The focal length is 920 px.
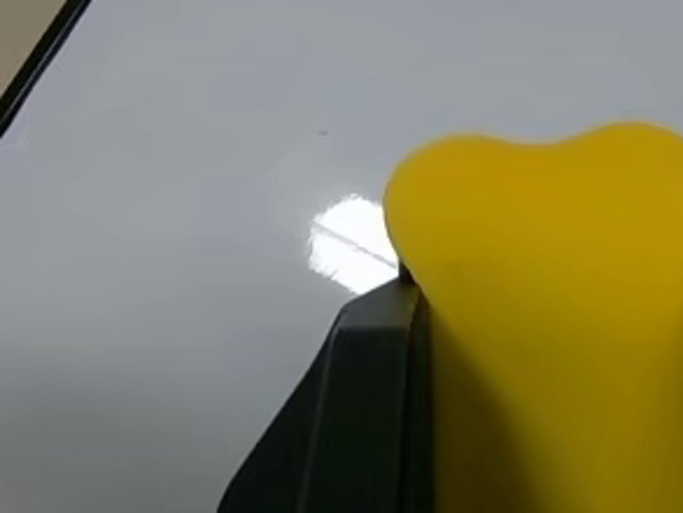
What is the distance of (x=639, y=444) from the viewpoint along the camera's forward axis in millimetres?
89

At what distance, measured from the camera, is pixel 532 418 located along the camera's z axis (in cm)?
9.0

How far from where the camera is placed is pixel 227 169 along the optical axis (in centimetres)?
13.9

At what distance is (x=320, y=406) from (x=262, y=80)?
0.256 feet

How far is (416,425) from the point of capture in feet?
0.256

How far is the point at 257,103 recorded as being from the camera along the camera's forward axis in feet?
0.463

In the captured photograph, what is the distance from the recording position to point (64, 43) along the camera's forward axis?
15.6 centimetres

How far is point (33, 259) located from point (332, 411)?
0.083 meters

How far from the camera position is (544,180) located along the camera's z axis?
0.102 meters

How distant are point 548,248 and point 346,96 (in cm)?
5.1

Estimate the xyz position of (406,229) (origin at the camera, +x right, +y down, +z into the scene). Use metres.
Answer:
(0.007, -0.003, 0.102)

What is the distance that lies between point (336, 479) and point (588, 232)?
43mm

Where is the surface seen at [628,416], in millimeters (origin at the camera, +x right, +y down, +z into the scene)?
(29, 16, 89)

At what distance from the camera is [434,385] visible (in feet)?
0.305

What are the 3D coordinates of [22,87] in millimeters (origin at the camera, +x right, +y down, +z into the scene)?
(-51, -28, 156)

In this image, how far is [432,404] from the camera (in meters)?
0.091
